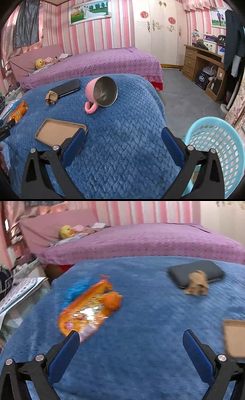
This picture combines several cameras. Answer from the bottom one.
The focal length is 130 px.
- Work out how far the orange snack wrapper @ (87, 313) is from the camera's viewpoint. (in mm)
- approx. 221 mm
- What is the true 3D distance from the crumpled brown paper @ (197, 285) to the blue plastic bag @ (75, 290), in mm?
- approx. 236 mm
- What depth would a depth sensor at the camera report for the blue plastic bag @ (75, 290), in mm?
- approx. 229 mm
